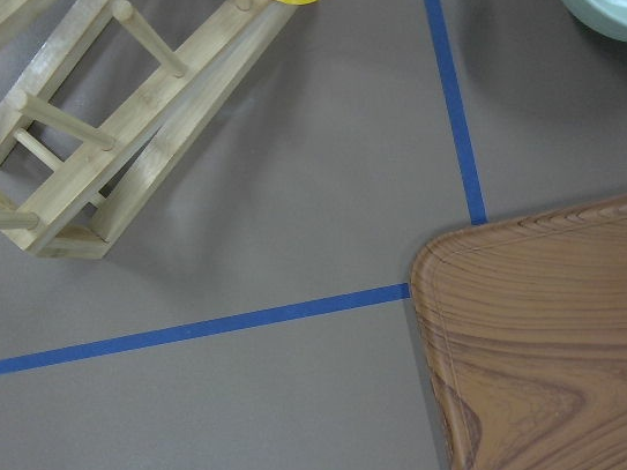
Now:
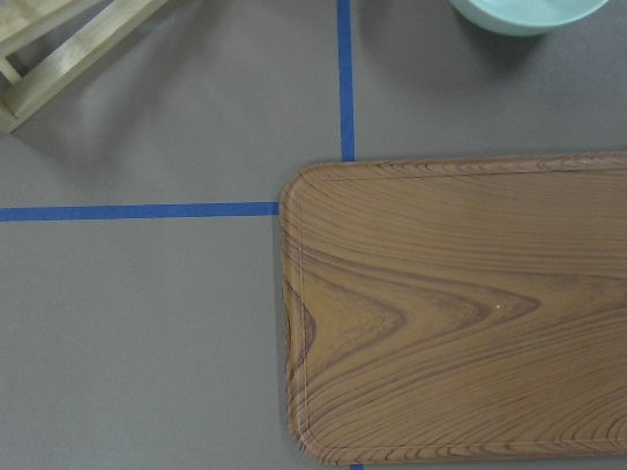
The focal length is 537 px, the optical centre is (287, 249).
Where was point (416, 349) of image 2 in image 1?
[603, 431]
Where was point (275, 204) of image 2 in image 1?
[404, 287]
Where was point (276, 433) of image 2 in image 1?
out of view
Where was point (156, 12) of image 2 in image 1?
[232, 94]
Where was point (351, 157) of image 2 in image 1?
[482, 218]
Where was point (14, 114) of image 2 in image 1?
[105, 240]
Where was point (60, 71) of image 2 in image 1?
[144, 183]
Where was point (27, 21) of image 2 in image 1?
[110, 154]
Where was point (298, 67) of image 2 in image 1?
[402, 125]
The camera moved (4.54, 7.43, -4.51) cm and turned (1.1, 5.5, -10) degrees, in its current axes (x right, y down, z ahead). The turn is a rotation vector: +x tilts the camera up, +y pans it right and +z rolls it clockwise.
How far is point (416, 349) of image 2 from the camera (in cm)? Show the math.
In image 1: (603, 431)
Lens distortion: small
Corrected for the turn = (603, 431) rotated by (-1.1, -5.5, 10) degrees = (504, 480)
Shift in y = 480 - 349 = 131 px
Pixels from centre = 480 - 249 = 231 px
Depth = (focal length · move down - pixels from centre · move ahead) / shift = (537 · 7.43 - 231 · (-4.51)) / 131 = (3989.91 - (-1041.81)) / 131 = 5031.72 / 131 = 38.4 cm
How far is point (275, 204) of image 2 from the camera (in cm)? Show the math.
In image 1: (404, 287)
Lens distortion: small
Corrected for the turn = (404, 287) rotated by (-1.1, -5.5, 10) degrees = (342, 312)
Shift in y = 312 - 204 = 108 px
Pixels from centre = 312 - 249 = 63 px
Depth = (focal length · move down - pixels from centre · move ahead) / shift = (537 · 7.43 - 63 · (-4.51)) / 108 = (3989.91 - (-284.13)) / 108 = 4274.04 / 108 = 39.6 cm
